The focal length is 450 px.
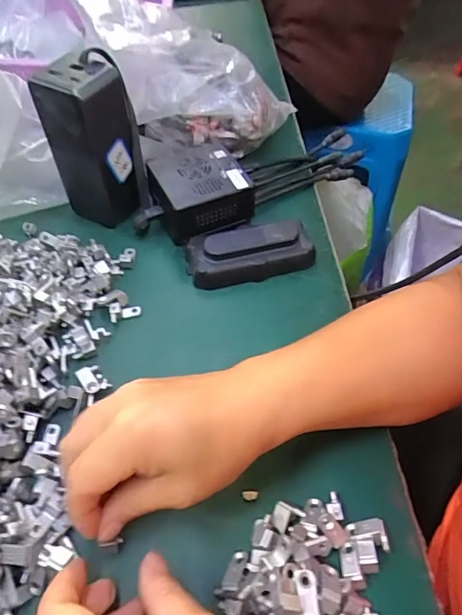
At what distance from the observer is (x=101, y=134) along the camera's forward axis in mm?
355

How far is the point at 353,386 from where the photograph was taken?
0.256m

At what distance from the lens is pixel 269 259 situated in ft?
1.245

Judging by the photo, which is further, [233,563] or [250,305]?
[250,305]

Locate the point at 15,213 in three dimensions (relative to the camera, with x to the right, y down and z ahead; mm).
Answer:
(-198, -86, 411)

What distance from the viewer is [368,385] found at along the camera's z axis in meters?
0.260

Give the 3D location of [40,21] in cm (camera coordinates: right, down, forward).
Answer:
(-22.6, -33.9, 53.2)

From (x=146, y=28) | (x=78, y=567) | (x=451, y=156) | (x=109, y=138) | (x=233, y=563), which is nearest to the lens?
(x=78, y=567)

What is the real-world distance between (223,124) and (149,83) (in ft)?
0.254

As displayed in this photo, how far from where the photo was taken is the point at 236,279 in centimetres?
38.1

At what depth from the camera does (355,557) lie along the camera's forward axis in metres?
0.256

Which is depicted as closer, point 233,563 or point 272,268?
point 233,563

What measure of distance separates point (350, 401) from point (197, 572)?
0.433 feet

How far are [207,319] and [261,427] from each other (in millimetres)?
150

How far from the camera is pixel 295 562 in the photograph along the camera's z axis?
0.785 feet

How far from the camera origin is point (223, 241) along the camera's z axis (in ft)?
1.232

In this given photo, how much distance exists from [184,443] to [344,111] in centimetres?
80.7

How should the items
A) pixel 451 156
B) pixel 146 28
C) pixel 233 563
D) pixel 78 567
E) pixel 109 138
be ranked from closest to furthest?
pixel 78 567 < pixel 233 563 < pixel 109 138 < pixel 146 28 < pixel 451 156

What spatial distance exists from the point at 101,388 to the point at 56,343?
53mm

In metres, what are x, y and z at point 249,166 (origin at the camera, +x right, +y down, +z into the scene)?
(0.018, -0.137, 0.437)

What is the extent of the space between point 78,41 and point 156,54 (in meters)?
0.196

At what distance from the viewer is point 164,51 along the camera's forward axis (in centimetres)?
39.0

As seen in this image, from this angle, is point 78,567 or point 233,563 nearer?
point 78,567
